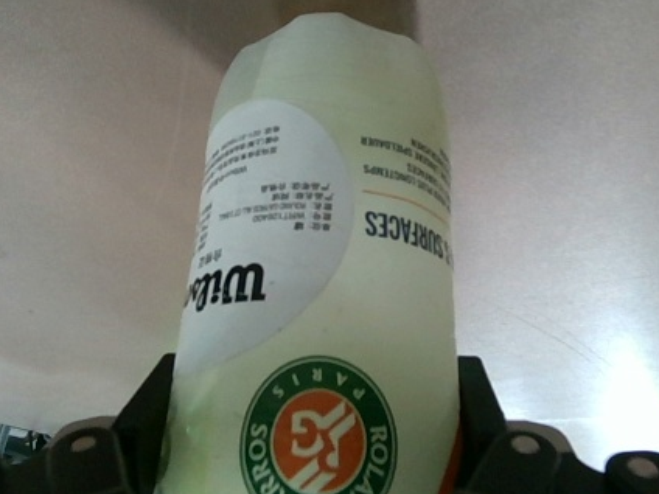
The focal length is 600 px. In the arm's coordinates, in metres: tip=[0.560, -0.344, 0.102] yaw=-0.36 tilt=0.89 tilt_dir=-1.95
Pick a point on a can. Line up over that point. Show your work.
Can: pixel (316, 415)
Spot straight below the gripper: (335, 95)
Error right in the picture ≈ 0.004 m
Error up in the picture ≈ 0.056 m (measured in the arm's xy plane; from this camera angle, the point appears below the landing spot)
Picture right, in the arm's axes = (cos(yaw), sin(yaw)) = (cos(-0.36), sin(-0.36)) = (0.936, -0.352)
Picture up, in the arm's axes = (-sin(yaw), cos(yaw)) = (0.352, 0.936)
Move = error right × picture right + error up × picture up = 0.004 × (0.936, -0.352) + 0.056 × (0.352, 0.936) = (0.023, 0.051) m
New position = tip + move = (0.560, -0.344) + (0.023, 0.051) = (0.583, -0.293) m
Distance to move = √(0.023² + 0.051²) = 0.056 m
Lined up before moving (within 0.02 m)? 0.056 ≥ 0.02, so no
